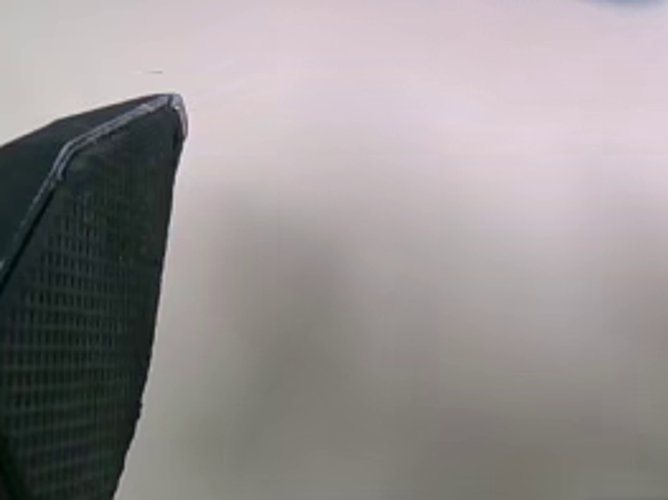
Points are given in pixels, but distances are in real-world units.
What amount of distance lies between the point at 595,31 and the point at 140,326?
149 millimetres

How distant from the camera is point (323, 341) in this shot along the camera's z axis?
16.2 centimetres

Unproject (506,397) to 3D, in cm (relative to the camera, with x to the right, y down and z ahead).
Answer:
(2.7, 2.2, 15.9)

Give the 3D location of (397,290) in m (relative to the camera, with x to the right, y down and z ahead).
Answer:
(0.011, 0.006, 0.168)

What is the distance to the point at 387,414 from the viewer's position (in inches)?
6.14

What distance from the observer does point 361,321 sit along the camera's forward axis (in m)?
0.165

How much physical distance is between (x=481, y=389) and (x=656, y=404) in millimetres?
27

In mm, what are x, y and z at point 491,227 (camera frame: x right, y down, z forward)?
(28, -4, 177)

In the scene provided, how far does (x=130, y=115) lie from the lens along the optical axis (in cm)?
9.4

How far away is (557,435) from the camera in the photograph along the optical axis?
15.5cm

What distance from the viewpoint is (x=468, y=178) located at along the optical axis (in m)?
0.183

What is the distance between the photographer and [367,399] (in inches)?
6.18

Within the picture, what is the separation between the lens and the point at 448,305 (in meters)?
0.168

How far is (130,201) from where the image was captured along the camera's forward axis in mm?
93
